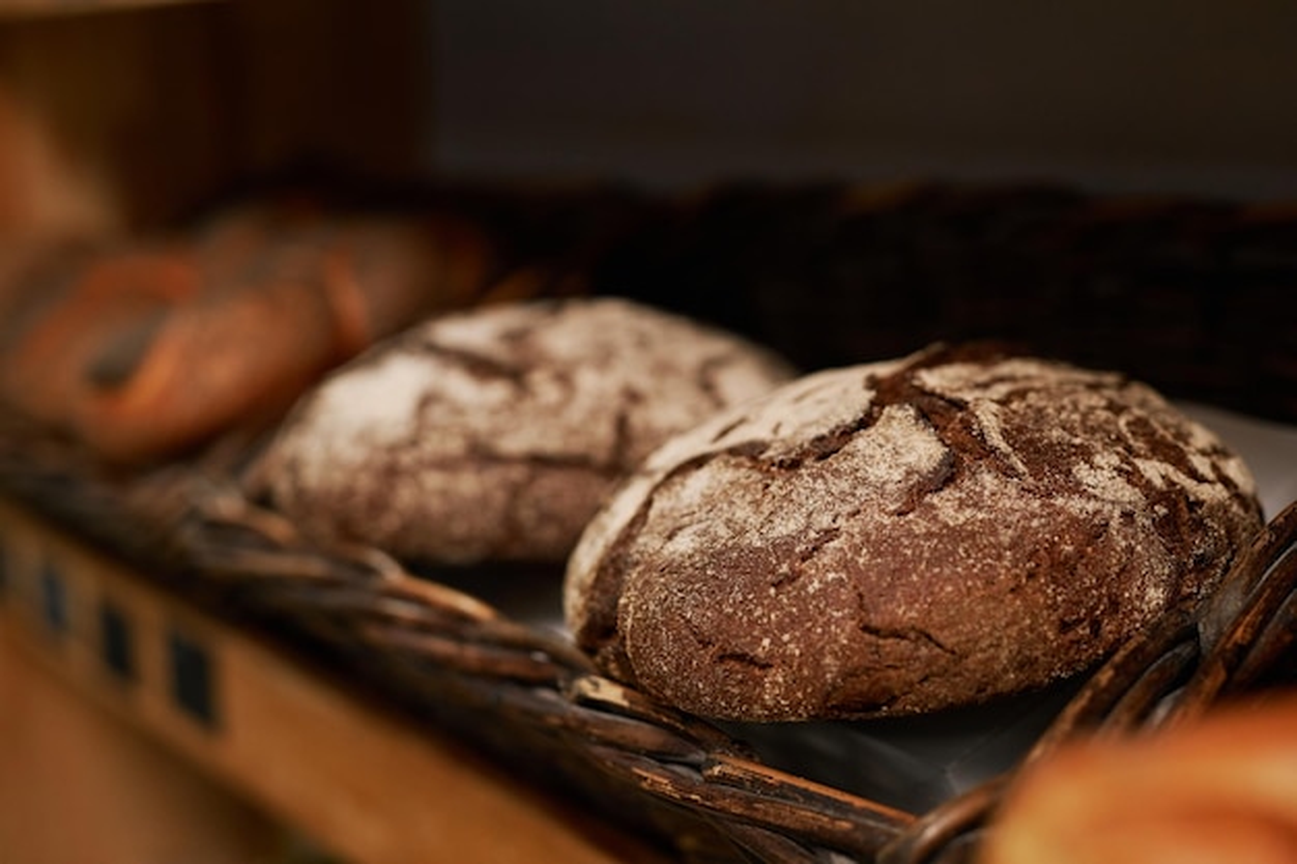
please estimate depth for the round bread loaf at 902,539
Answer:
The round bread loaf at 902,539 sits about 615 millimeters away.
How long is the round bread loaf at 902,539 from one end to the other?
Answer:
Maybe 220 millimeters.
